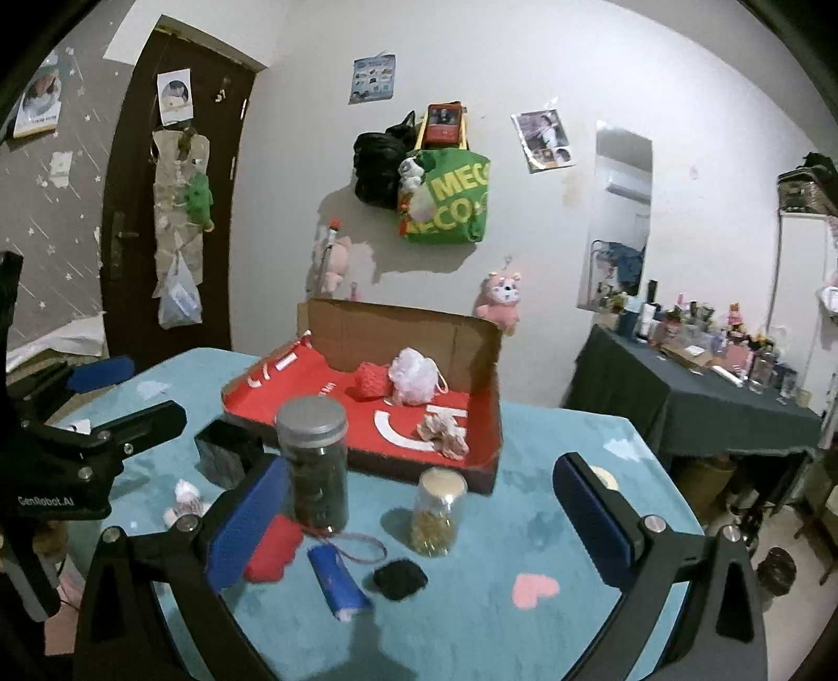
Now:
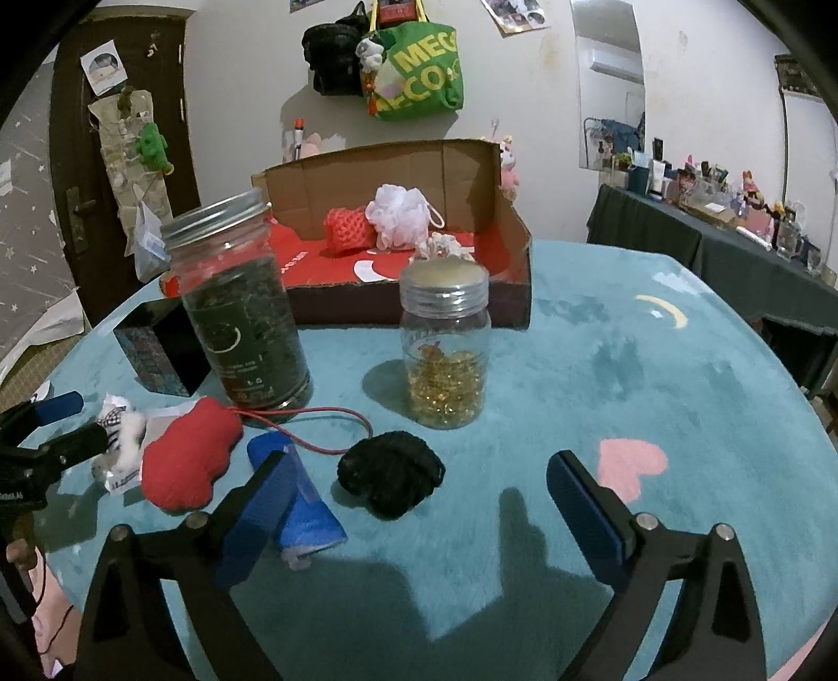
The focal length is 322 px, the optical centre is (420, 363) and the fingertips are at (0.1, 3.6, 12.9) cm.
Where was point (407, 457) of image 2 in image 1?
[411, 574]
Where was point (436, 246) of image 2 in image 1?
[439, 423]
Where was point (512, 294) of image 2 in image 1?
[484, 476]
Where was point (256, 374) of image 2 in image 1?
[323, 513]
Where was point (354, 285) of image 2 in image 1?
[383, 456]
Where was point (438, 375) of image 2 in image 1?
[430, 529]
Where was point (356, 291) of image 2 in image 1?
[384, 460]
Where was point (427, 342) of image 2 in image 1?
[426, 509]
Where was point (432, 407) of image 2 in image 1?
[424, 545]
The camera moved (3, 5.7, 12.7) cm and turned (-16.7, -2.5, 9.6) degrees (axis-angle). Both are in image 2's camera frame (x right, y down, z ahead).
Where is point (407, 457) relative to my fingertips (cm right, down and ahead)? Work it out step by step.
In image 1: (411, 574)
Lens distortion: too large to triangulate
Depth by eye ≈ 12.1 cm
Right of the camera ≈ -0.5 cm
Down from the camera ≈ 3.7 cm
From the fingertips = (right, down, depth) − fingertips = (-0.5, 3.7, 12.1) − (0.1, 3.6, 12.9) = (-0.6, 0.1, -0.8) cm
Between the fingers? yes
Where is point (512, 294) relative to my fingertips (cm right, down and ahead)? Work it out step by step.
In image 1: (484, 476)
Lens distortion: too large to triangulate
Depth by eye ≈ 21.3 cm
Right of the camera ≈ 6.4 cm
Down from the camera ≈ -4.8 cm
From the fingertips = (right, down, depth) − fingertips = (6.4, -4.8, 21.3) − (0.1, 3.6, 12.9) = (6.3, -8.4, 8.4) cm
Between the fingers? no
